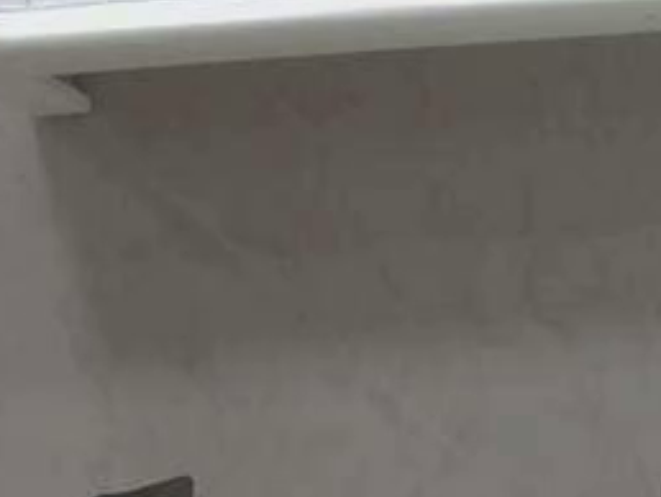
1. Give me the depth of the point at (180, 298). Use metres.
0.505 metres
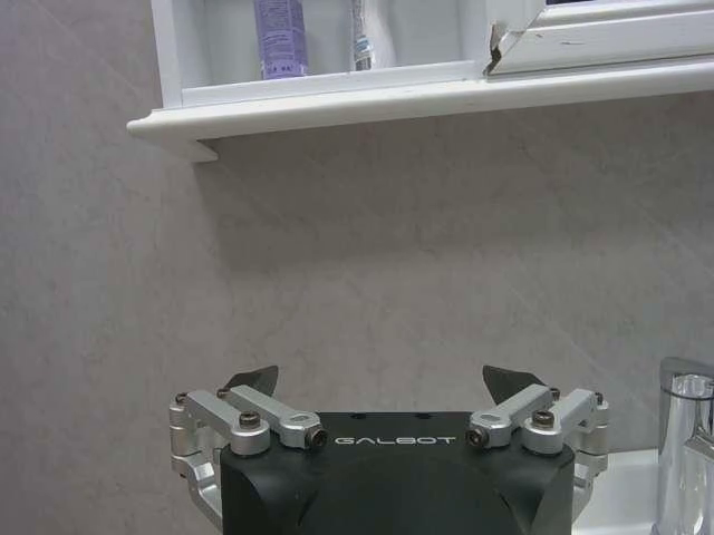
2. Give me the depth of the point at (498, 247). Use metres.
0.483 metres
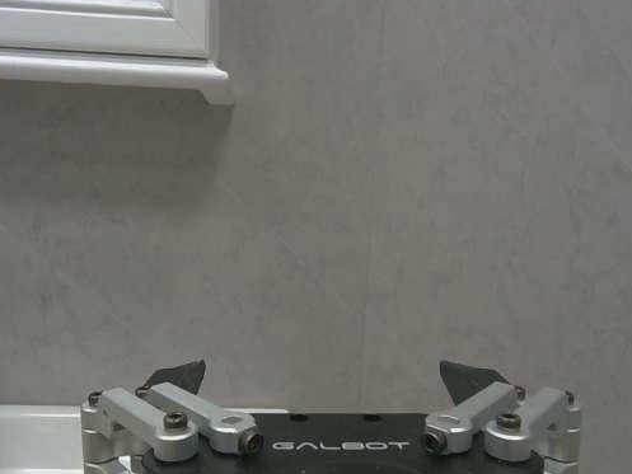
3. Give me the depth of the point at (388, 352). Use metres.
0.627 metres
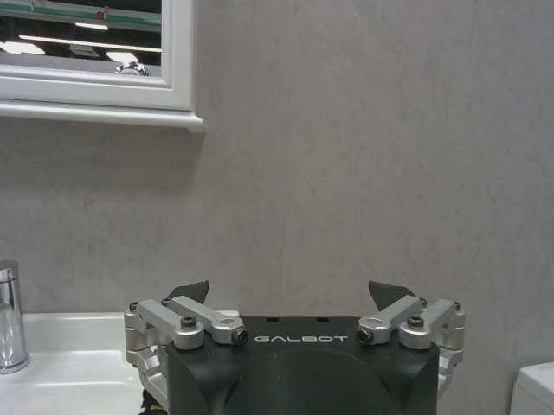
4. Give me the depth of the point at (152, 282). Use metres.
0.693 metres
